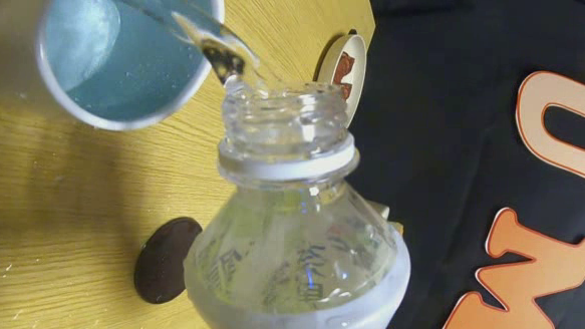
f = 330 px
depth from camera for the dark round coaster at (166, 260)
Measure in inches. Roughly 11.3 in
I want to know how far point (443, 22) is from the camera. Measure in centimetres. Roughly 71.3 cm
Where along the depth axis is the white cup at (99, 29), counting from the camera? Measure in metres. Roughly 0.148 m
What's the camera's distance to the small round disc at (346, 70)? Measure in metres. Roughly 0.525 m
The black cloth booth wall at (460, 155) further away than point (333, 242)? Yes
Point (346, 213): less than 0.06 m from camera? No
